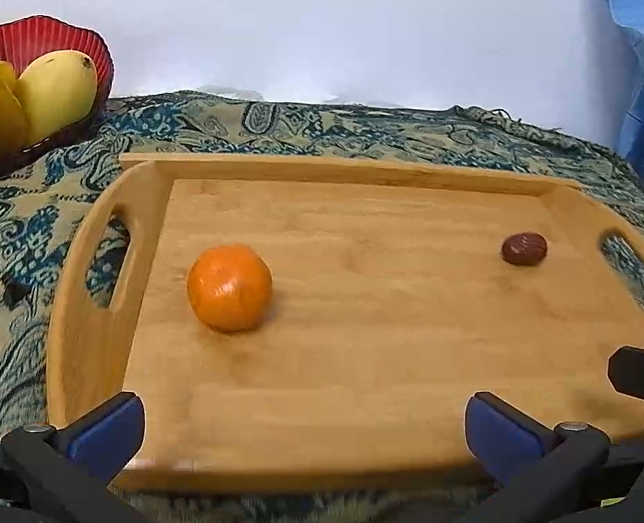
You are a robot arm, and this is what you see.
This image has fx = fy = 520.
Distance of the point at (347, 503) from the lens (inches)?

around 7.7 in

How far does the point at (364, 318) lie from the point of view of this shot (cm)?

around 27.2 cm

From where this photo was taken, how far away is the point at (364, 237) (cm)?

around 33.2 cm

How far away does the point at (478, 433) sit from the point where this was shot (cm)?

around 12.4 cm

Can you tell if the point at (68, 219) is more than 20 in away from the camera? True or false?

false

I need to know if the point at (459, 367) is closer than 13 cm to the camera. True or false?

false

